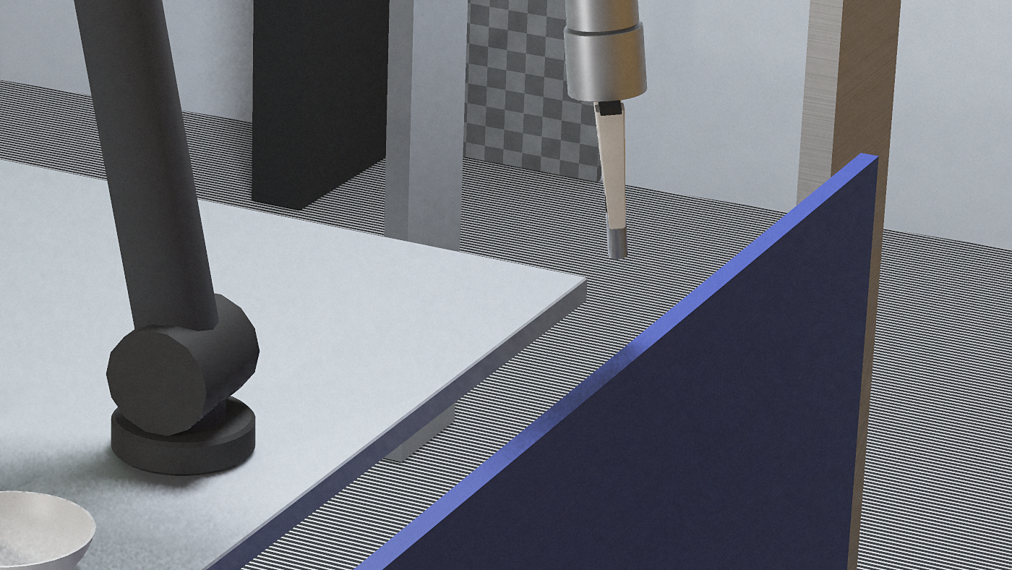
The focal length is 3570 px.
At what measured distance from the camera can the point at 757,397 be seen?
3.553m

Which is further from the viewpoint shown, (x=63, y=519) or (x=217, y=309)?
(x=217, y=309)

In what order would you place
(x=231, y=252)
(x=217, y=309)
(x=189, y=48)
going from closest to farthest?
(x=217, y=309) → (x=231, y=252) → (x=189, y=48)

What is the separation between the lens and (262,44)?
612.1cm

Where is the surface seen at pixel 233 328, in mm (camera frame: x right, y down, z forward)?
(-264, 42, 3450)

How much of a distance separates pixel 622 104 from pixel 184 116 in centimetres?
355.9

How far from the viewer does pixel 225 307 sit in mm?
3465

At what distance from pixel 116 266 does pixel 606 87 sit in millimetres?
953

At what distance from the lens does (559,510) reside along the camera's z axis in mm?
3118

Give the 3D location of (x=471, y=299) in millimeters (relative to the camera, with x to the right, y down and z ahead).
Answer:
(-37, 16, 3880)

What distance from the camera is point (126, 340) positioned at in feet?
11.154

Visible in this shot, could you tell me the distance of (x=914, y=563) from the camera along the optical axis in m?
4.963

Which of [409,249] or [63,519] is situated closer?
[63,519]

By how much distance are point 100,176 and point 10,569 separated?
3.255 m

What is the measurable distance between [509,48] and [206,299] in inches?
118.37

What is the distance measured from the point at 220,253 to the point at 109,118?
2.138ft

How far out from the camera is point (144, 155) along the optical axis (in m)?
3.350

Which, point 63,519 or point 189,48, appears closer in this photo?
point 63,519

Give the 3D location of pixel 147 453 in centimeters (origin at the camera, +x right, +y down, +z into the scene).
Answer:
(-34.4, 16.2, 341.9)

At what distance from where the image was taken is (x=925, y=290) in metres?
5.947

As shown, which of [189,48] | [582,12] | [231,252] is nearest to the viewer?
[582,12]

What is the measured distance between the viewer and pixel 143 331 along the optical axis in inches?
133.43

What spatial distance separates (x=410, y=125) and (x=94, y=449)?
162.0 cm
